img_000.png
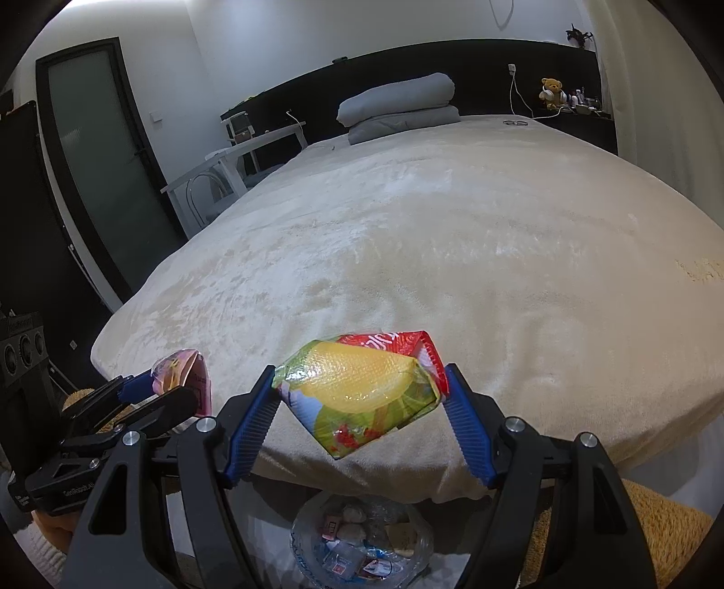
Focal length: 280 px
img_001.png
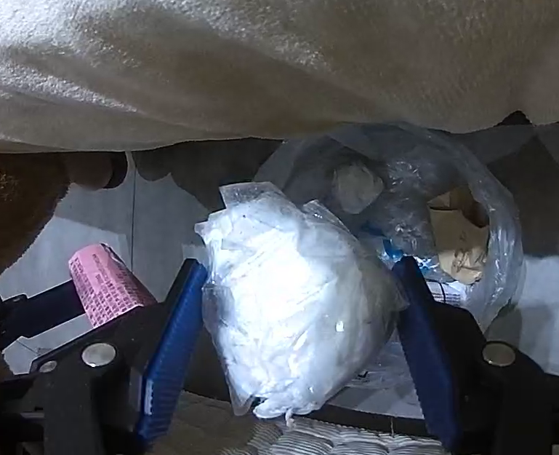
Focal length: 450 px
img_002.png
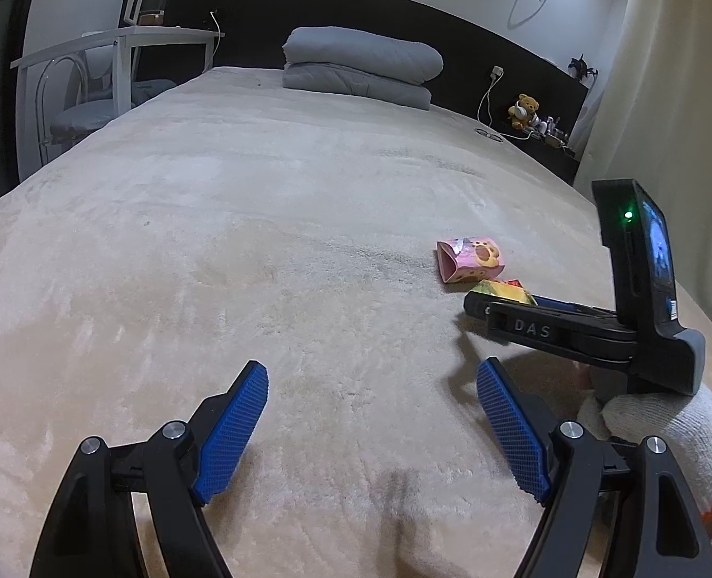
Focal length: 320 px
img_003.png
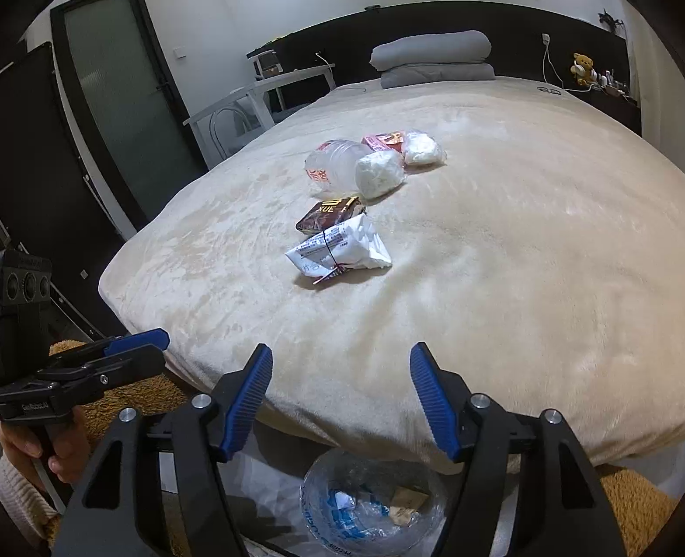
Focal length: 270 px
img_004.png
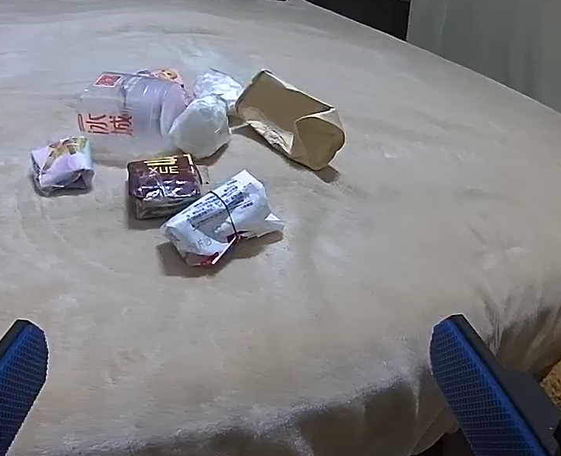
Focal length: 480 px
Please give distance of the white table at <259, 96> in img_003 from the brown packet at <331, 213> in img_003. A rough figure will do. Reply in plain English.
The real-world distance between the white table at <259, 96> in img_003 and the brown packet at <331, 213> in img_003 is approximately 1174 millimeters.
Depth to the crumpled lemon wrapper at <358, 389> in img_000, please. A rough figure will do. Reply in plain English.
The distance between the camera and the crumpled lemon wrapper at <358, 389> in img_000 comes out to 97 millimeters.
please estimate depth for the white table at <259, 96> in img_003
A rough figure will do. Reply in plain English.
The estimated depth of the white table at <259, 96> in img_003 from the camera is 1029 millimeters.
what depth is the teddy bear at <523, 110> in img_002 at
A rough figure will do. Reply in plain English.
The range from the camera to the teddy bear at <523, 110> in img_002 is 1599 millimeters.
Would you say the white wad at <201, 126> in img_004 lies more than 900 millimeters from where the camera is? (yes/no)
No.
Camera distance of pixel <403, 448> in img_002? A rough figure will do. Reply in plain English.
In camera coordinates, pixel <403, 448> in img_002 has a depth of 170 millimeters.
